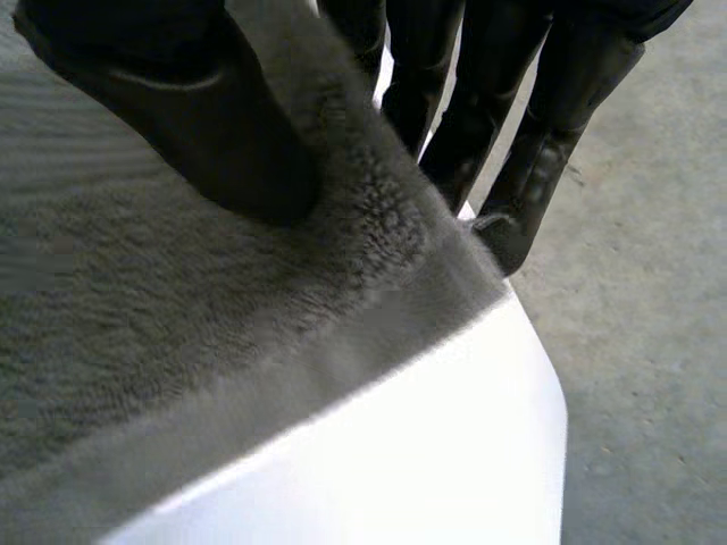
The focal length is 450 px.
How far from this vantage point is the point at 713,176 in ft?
1.319

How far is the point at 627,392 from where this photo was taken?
1.634ft

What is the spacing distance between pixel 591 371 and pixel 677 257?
0.512 ft

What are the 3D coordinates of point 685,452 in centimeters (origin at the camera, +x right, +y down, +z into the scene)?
(36.1, 20.4, 49.1)

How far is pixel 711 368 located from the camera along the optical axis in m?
0.453

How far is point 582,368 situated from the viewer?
1.678ft

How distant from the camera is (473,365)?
1.153 ft

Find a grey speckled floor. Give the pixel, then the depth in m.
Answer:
(646, 284), 0.455 m

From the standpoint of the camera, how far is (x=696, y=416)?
1.555 ft

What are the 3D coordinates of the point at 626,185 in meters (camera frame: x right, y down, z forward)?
(0.261, -0.081, 0.434)

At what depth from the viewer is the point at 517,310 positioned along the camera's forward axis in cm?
49.7

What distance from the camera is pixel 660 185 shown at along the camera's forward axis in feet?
1.385

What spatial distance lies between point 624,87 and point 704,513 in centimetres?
47.7

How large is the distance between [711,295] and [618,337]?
0.094 m

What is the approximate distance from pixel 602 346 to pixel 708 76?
0.278 metres
